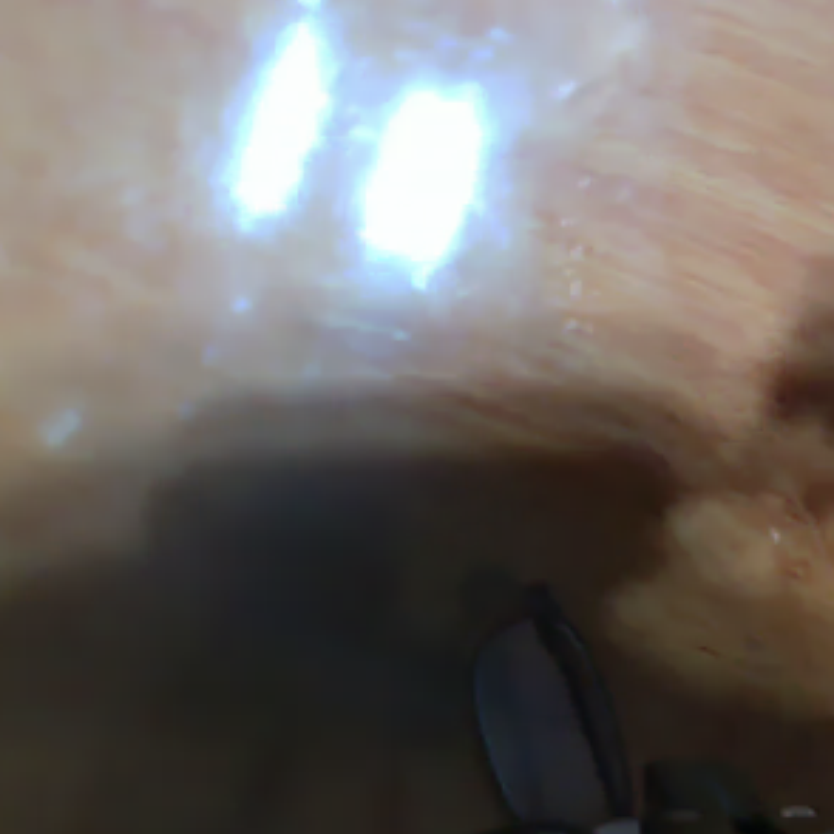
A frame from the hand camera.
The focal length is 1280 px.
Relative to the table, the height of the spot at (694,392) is 0.000 m.
